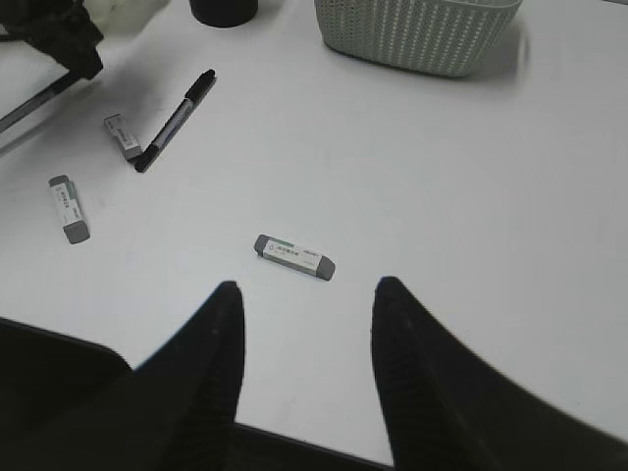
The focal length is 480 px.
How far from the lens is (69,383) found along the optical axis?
0.311 meters

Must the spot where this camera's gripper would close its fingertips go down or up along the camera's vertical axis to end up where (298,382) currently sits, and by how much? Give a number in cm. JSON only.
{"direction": "down", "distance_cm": 8.2}

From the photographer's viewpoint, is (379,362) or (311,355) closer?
(379,362)

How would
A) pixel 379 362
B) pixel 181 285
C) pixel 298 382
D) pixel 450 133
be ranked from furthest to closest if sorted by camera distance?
1. pixel 450 133
2. pixel 181 285
3. pixel 298 382
4. pixel 379 362

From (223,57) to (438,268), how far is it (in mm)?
303

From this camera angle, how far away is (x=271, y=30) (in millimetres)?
519

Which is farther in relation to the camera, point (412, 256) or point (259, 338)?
point (412, 256)

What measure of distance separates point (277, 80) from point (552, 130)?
0.870 ft

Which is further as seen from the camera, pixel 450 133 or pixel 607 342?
pixel 450 133

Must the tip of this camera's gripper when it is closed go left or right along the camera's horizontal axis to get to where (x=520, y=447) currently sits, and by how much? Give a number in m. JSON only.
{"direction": "right", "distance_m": 0.026}

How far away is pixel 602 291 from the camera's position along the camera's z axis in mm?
360

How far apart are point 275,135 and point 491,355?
252 mm

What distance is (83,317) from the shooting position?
0.335 meters

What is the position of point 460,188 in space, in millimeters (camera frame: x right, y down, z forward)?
(123, -24, 409)

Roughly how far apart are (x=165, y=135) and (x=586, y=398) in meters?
0.376

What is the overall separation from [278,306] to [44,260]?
0.580ft

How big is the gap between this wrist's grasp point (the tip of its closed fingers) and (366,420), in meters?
0.212

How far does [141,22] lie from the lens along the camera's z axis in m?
0.517

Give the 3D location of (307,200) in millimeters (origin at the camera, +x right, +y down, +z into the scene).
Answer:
(-7, -14, 396)

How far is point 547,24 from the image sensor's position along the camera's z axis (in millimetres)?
544

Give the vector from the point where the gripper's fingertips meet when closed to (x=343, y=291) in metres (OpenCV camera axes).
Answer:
(0.022, 0.029, 0.231)

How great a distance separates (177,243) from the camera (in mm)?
369

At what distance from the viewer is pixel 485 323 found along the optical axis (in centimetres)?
34.2

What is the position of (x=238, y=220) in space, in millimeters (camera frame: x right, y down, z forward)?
(-61, 2, 383)

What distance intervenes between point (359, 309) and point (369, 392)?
5.7cm

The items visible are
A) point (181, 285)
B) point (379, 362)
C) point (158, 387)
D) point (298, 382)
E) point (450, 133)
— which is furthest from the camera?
point (450, 133)

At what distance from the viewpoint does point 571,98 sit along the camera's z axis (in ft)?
1.564
